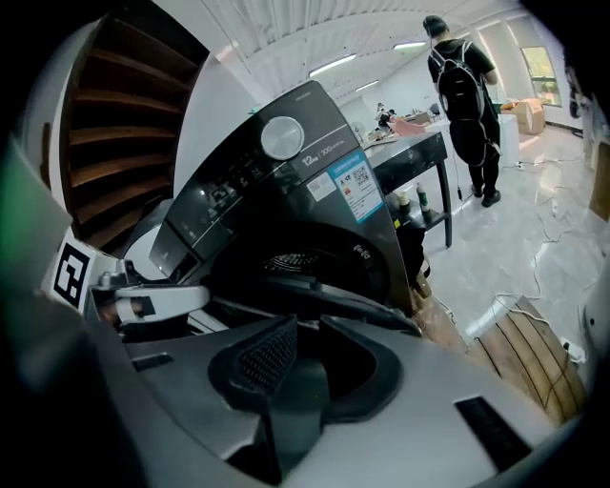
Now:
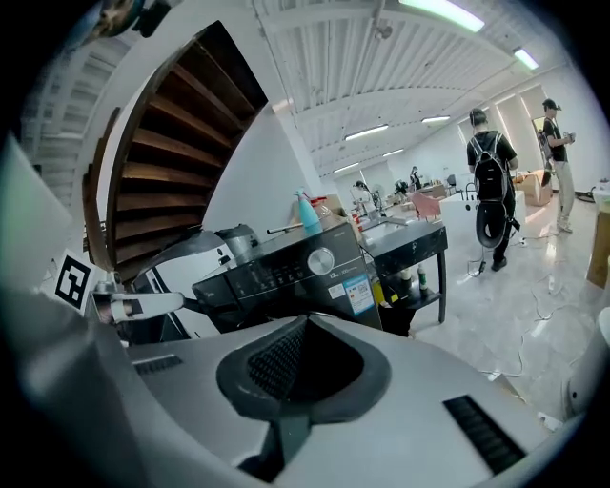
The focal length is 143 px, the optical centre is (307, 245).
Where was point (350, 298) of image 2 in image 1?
[345, 196]
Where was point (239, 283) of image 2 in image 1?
[185, 222]
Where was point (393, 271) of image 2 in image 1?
[391, 188]
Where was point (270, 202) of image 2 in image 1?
hidden
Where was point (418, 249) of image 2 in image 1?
[416, 159]
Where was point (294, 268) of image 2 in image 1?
[245, 164]
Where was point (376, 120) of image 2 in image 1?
[342, 51]
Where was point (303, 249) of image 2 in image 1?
[251, 130]
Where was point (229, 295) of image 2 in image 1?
[181, 246]
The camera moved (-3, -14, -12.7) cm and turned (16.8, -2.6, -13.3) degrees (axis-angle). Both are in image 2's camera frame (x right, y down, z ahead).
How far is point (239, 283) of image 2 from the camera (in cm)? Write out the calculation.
In image 1: (185, 222)
Lens distortion: too large to triangulate
Depth ≈ 38.8 cm
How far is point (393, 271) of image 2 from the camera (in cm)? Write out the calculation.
In image 1: (391, 188)
Lens distortion: too large to triangulate
Depth ≈ 76.0 cm
